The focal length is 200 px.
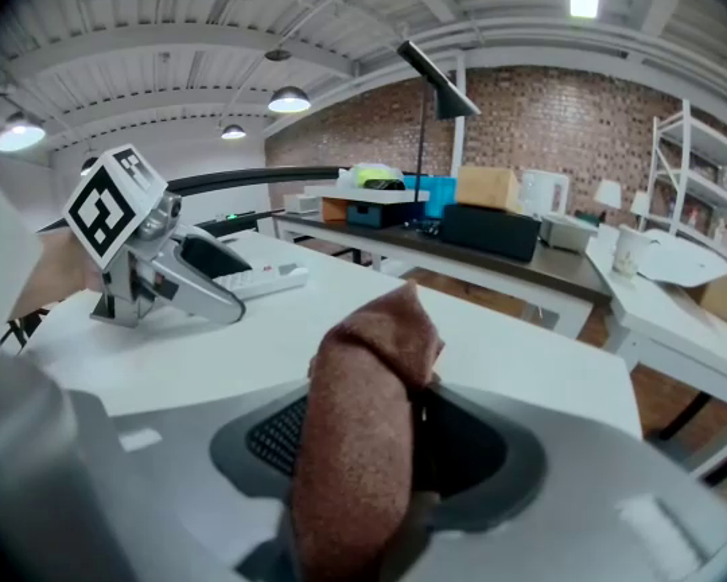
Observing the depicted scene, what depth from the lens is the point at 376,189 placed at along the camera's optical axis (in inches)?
20.39

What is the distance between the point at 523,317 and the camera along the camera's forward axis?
0.962 m

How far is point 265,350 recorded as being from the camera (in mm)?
153

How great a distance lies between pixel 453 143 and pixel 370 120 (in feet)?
4.723

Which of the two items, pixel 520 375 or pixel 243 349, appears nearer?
pixel 520 375

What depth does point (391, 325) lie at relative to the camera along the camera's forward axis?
0.093 m

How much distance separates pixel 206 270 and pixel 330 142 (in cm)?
421.6

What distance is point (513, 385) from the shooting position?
114 mm

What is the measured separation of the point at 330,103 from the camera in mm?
2902

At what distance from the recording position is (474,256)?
1.198 ft

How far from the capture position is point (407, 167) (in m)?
2.560

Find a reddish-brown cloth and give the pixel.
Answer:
(358, 434)

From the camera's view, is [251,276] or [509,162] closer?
[251,276]

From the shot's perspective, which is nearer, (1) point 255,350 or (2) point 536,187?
(1) point 255,350

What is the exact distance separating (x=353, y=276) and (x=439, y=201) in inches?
23.19

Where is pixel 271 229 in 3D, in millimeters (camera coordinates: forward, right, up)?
(6230, -3043, 1997)

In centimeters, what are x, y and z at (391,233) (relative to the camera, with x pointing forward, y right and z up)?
(49.2, 6.8, 14.3)

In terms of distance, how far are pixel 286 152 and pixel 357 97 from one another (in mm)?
2664
